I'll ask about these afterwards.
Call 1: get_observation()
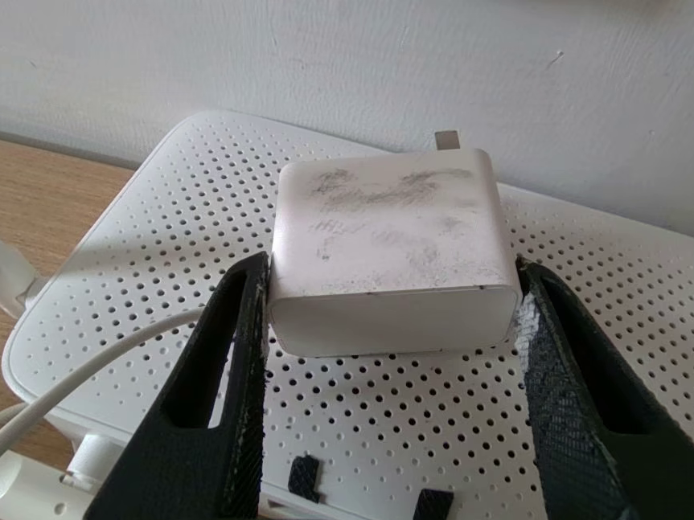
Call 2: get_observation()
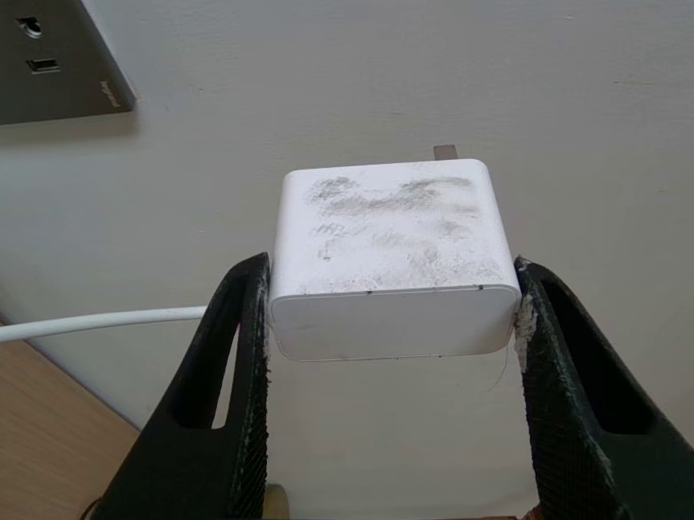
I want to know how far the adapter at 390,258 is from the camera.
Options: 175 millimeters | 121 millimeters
121 millimeters
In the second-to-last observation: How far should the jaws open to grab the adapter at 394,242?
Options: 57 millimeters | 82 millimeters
57 millimeters
